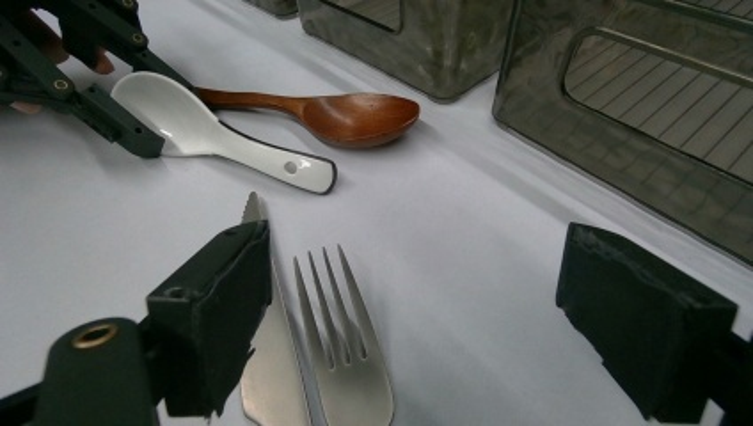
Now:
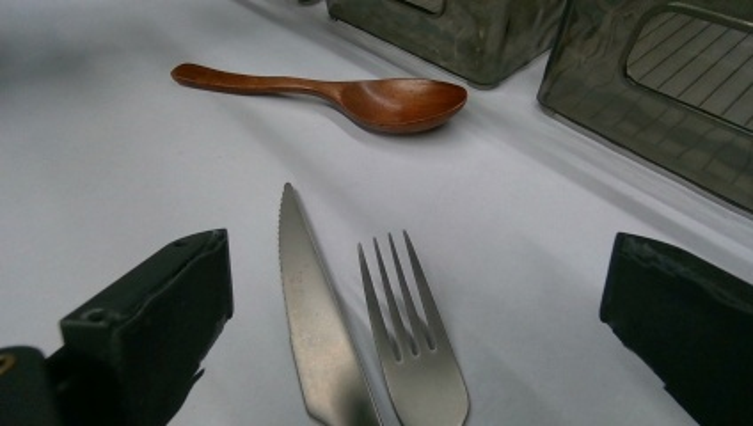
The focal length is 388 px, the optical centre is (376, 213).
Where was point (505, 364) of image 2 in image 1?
[433, 373]
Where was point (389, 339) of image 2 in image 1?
[323, 349]
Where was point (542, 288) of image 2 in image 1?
[477, 299]
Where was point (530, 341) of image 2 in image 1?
[459, 351]
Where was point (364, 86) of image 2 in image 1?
[324, 102]
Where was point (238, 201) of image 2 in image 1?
[198, 213]
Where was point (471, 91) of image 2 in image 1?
[429, 106]
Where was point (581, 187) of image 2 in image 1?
[526, 200]
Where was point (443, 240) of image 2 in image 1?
[387, 252]
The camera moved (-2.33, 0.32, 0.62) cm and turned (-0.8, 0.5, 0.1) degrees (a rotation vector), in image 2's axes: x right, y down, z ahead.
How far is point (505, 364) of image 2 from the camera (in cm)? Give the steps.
Match in image 1: (433, 373)
Lens distortion: small
With the camera's turn undone = (433, 373) rotated by (0.8, -0.5, -0.1) degrees = (430, 366)
Shift in x = 430 - 505 = -75 px
Pixels from centre = 430 - 376 = 54 px
Depth = (focal length * move right - pixels from centre * move ahead) / shift = (388 * (-2.33) - 54 * 0.62) / (-75) = (-904.04 - 33.48) / (-75) = -937.52 / (-75) = 12.5 cm
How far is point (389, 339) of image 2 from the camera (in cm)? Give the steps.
Match in image 1: (323, 349)
Lens distortion: small
With the camera's turn undone = (323, 349) rotated by (0.8, -0.5, -0.1) degrees = (320, 343)
Shift in x = 320 - 389 = -69 px
Pixels from centre = 320 - 376 = -56 px
Depth = (focal length * move right - pixels from centre * move ahead) / shift = (388 * (-2.33) - (-56) * 0.62) / (-69) = (-904.04 - (-34.72)) / (-69) = -869.32 / (-69) = 12.6 cm
